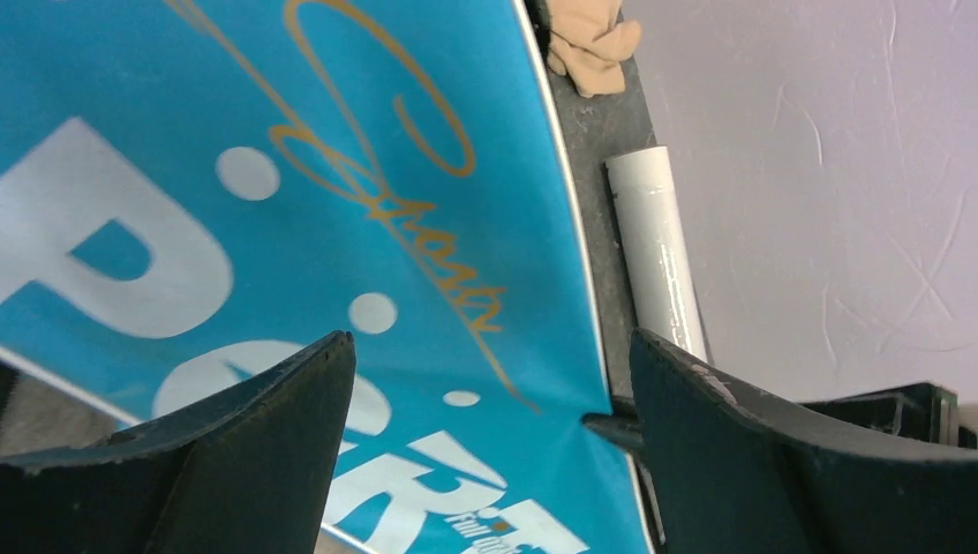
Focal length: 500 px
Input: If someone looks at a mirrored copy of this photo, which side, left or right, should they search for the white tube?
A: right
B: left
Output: B
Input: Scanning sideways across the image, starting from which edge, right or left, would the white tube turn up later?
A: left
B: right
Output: A
